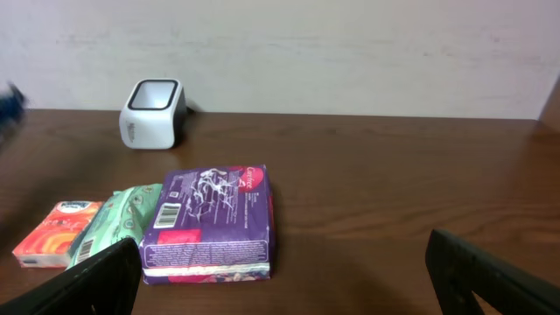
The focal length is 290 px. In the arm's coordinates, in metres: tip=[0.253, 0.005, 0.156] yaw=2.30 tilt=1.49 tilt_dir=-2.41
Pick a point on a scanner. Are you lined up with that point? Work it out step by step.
Scanner: at (154, 103)
Going straight down, the gripper lands: below the image
Error right in the image ≈ -0.208 m
Error up in the image ≈ 0.387 m
Image right, in the arm's axes = (cos(yaw), sin(yaw)) = (cos(2.30), sin(2.30)) = (-0.666, 0.746)
Image up, in the arm's axes = (-sin(yaw), cos(yaw)) = (-0.746, -0.666)
Move = error right × image right + error up × image up = -0.208 × (-0.666, 0.746) + 0.387 × (-0.746, -0.666) = (-0.150, -0.413) m
Goal = tip + move = (0.253, 0.005) + (-0.150, -0.413) = (0.103, -0.408) m
Length of the move = √((-0.150)² + (-0.413)²) = 0.439 m
Lined up (within 0.02 m)? 0.439 ≥ 0.02, so no
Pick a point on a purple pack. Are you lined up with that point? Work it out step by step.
Purple pack: at (210, 222)
Going straight down, the gripper lands: below the image
Error right in the image ≈ -0.061 m
Error up in the image ≈ 0.128 m
Image right, in the arm's axes = (cos(yaw), sin(yaw)) = (cos(2.30), sin(2.30)) = (-0.666, 0.746)
Image up, in the arm's axes = (-sin(yaw), cos(yaw)) = (-0.746, -0.666)
Move = error right × image right + error up × image up = -0.061 × (-0.666, 0.746) + 0.128 × (-0.746, -0.666) = (-0.055, -0.131) m
Goal = tip + move = (0.253, 0.005) + (-0.055, -0.131) = (0.198, -0.126) m
Length of the move = √((-0.055)² + (-0.131)²) = 0.142 m
Lined up (within 0.02 m)? 0.142 ≥ 0.02, so no
